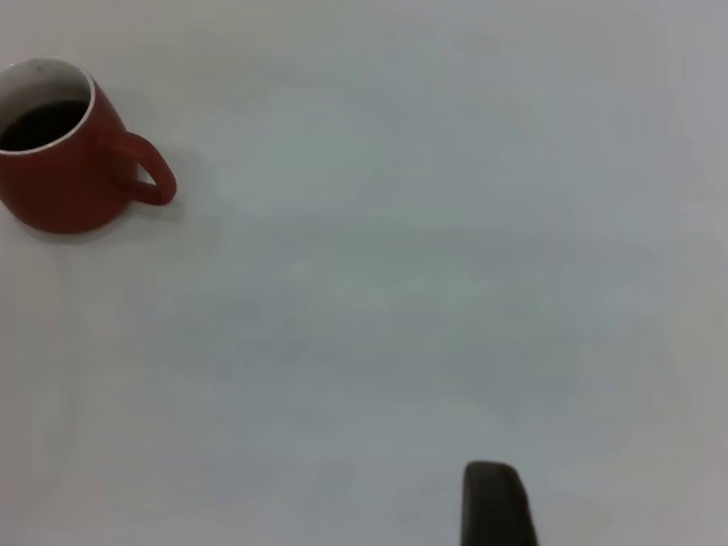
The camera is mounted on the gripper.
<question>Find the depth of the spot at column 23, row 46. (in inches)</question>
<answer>26.1 in</answer>
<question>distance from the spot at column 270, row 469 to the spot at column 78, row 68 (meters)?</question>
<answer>0.286 m</answer>
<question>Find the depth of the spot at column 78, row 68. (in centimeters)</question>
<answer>53.3 cm</answer>
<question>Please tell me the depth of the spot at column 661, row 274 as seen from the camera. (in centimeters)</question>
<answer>56.0 cm</answer>
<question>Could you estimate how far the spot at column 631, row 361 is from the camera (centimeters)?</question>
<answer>52.9 cm</answer>
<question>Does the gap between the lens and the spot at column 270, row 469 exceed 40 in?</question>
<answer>No</answer>
